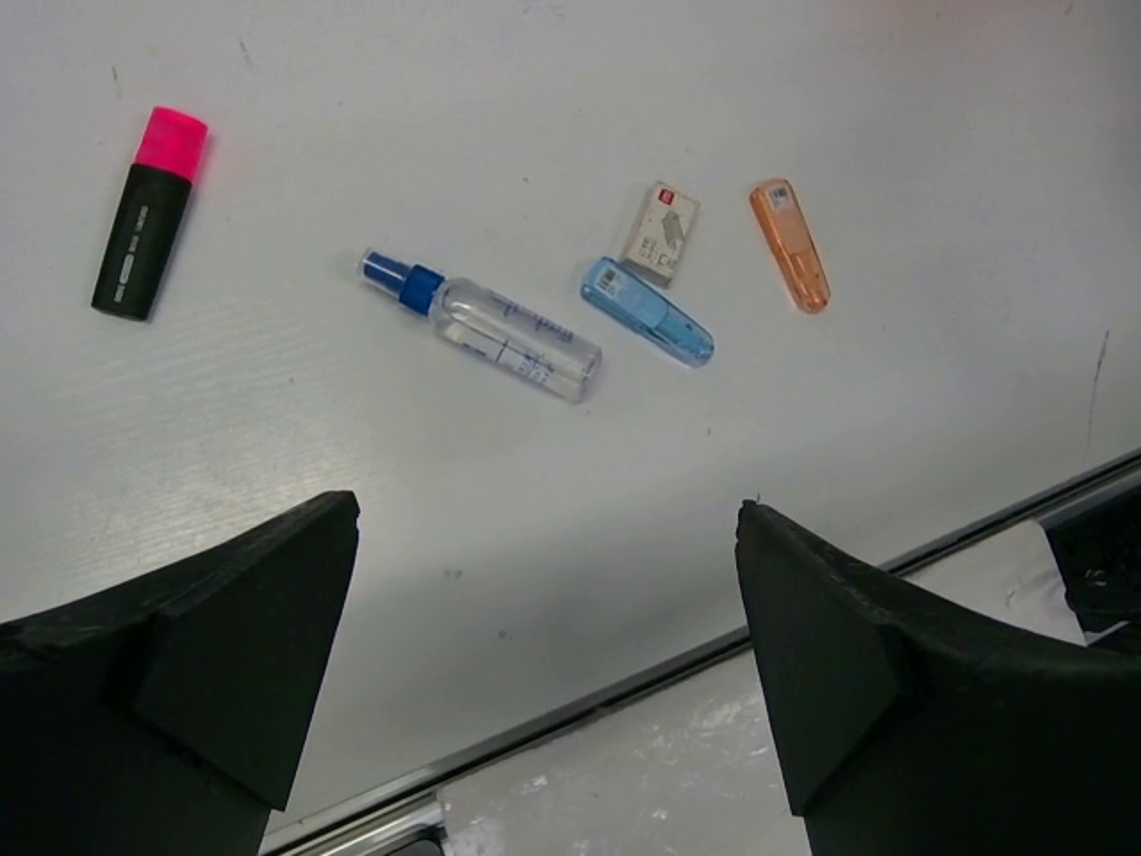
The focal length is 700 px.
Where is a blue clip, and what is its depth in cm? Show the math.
Pixel: (646, 312)
Opposite edges: (589, 273), (712, 355)
Span in the image = √((712 - 589)² + (355 - 273)²) = 148 px
Real span ≈ 8.4 cm
Distance from the camera = focal length · real span / span in the image = 700 · 8.4 / 148 = 39.7 cm
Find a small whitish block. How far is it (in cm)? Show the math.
Pixel: (660, 234)
Opposite edges: (635, 224), (683, 244)
Span in the image = √((683 - 635)² + (244 - 224)²) = 52 px
Real span ≈ 2.9 cm
Distance from the camera = focal length · real span / span in the image = 700 · 2.9 / 52 = 39.0 cm
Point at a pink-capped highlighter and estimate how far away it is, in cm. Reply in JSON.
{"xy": [148, 214], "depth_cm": 32.6}
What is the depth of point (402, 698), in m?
0.34
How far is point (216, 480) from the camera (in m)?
0.33
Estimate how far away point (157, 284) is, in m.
0.33
